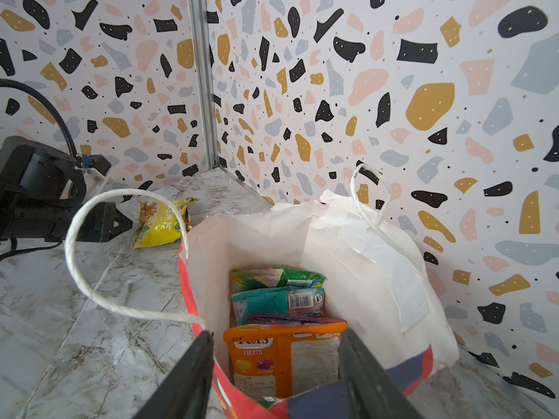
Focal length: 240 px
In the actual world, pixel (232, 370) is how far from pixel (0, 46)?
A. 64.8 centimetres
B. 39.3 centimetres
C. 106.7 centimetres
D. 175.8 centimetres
A. 64.8 centimetres
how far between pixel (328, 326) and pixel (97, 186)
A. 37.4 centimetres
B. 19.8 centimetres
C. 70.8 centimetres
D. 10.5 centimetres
A. 37.4 centimetres
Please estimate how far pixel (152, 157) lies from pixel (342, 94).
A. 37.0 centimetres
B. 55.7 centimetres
B. 55.7 centimetres
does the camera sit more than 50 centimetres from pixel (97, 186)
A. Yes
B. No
B. No
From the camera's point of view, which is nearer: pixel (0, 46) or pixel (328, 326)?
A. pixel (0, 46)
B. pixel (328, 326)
B. pixel (328, 326)
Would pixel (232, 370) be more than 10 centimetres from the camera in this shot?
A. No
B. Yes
B. Yes
